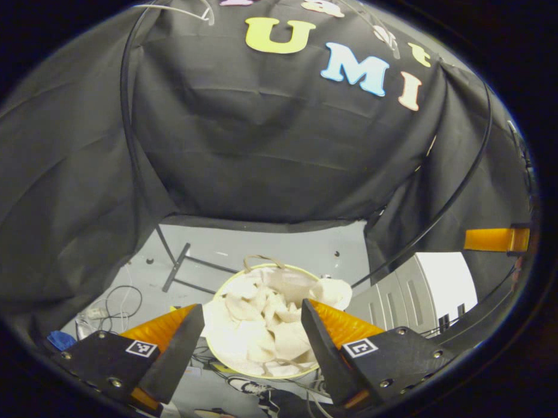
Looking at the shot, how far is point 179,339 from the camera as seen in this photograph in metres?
0.07

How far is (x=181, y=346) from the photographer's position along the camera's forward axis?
73 millimetres

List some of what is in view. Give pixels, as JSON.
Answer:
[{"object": "grey floor", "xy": [288, 253]}, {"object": "clothes", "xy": [258, 318]}]

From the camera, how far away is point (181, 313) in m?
0.10

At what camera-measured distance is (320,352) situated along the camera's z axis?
0.08 metres
